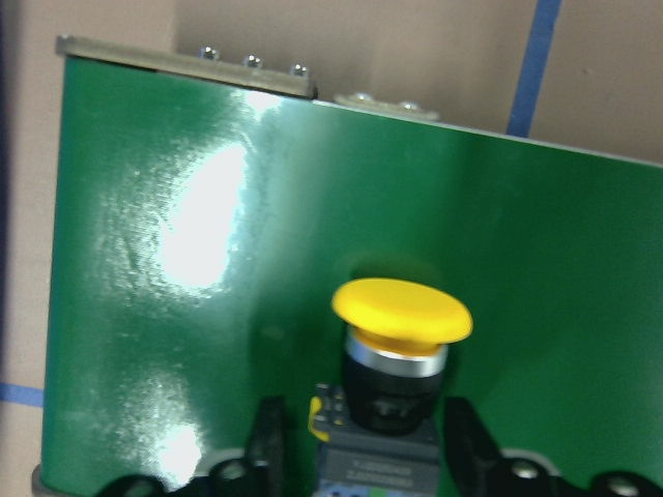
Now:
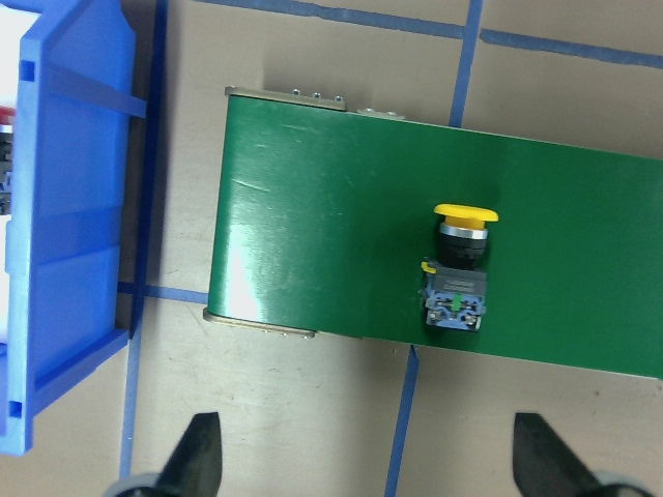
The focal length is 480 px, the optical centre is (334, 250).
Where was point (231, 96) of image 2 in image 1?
[70, 59]
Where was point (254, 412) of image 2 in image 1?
out of view
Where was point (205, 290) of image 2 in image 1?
hidden
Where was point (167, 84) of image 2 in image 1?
[3, 37]
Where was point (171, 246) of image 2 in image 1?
[21, 319]
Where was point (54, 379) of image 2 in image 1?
out of view
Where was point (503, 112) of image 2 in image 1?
[609, 108]
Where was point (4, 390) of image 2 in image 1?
out of view
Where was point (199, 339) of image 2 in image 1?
hidden
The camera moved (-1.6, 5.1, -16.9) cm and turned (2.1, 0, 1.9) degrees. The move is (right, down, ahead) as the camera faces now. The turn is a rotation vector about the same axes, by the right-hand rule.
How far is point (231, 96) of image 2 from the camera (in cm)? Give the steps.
Same point in image 1: (70, 59)
Lens distortion: small
Without the rotation = (70, 59) rotated by (-2.1, 0, -1.9) degrees = (68, 88)
Parallax in x = 68 − 231 = -163 px
Pixels from centre = 68 − 334 = -266 px
Depth = (focal length × move right − pixels from centre × move ahead) / parallax = (480 × (-1.6) − (-266) × (-16.9)) / (-163) = (-768 − 4495.4) / (-163) = -5263.4 / (-163) = 32.3 cm
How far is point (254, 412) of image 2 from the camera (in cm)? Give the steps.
Same point in image 1: out of view, so can't triangulate
Depth ≈ 42.5 cm
